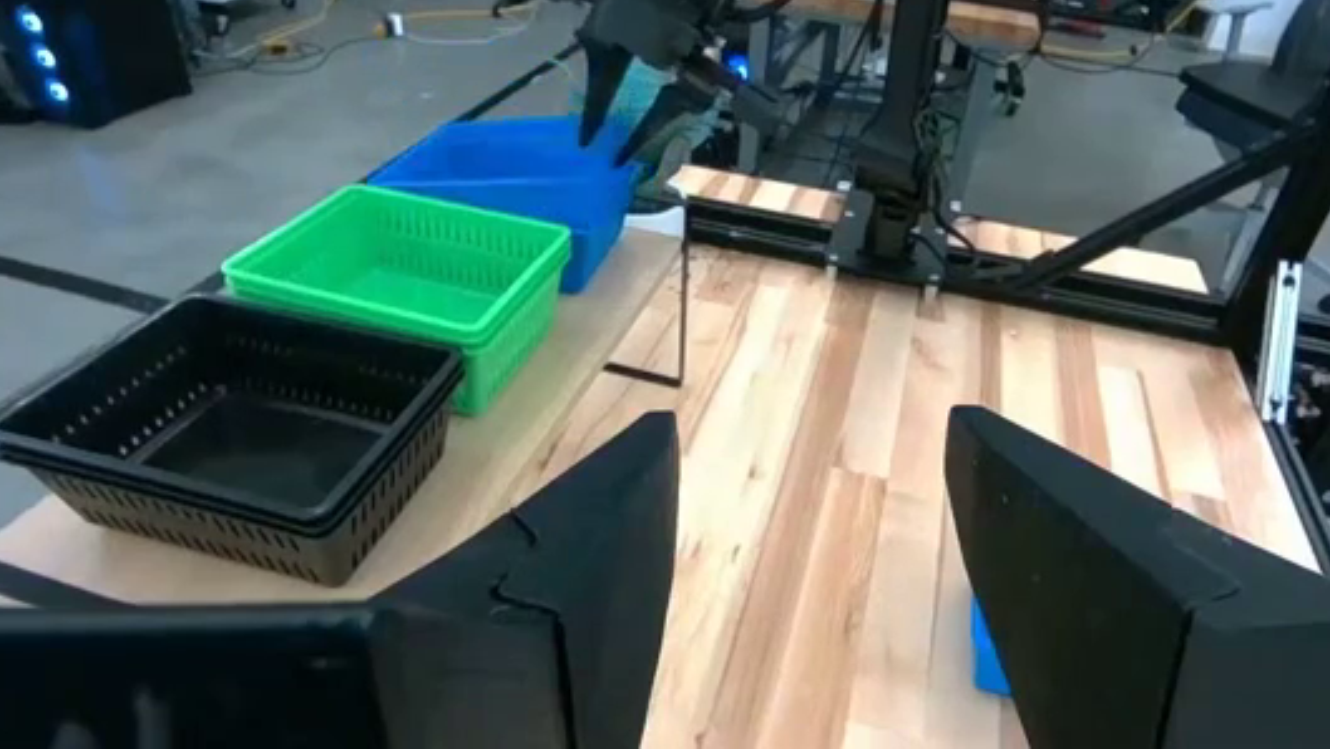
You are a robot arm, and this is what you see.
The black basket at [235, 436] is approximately 0.162 metres in width.
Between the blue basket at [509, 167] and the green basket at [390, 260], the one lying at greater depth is the blue basket.
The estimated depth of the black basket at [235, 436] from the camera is 0.405 metres.
